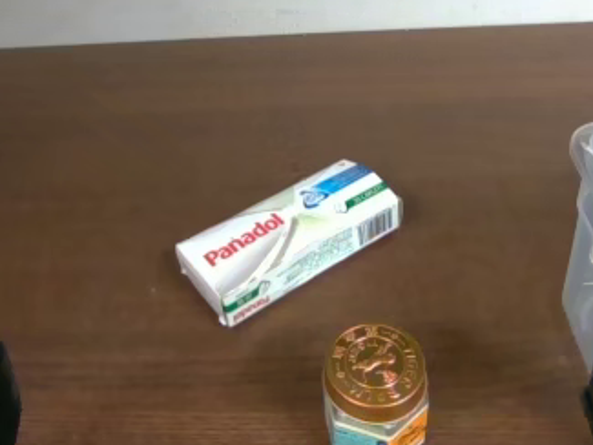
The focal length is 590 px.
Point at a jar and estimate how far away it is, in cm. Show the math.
Location: (373, 369)
Endpoints: (325, 399), (427, 399)
Span in the image = 427 − 325 = 102 px
Physical span ≈ 3.8 cm
Depth = focal length × physical span ÷ span in the image = 590 × 3.8 ÷ 102 = 22.0 cm
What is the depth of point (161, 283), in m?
0.34
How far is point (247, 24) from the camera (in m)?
0.62
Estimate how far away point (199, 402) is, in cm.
27.4
